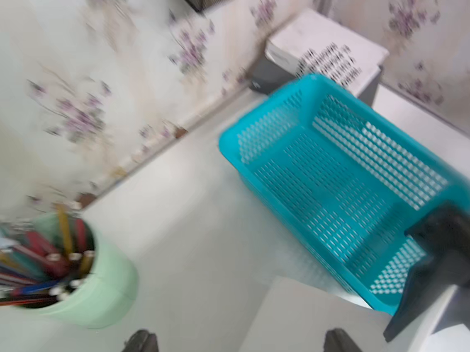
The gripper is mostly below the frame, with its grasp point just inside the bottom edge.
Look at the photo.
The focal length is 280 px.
gripper has to go left to reach the pencil cup at x=91, y=283? Return a boolean. True
What is the forward (approach-axis) distance from the jaw tips to the pencil cup at x=91, y=283, in centimeters? 16
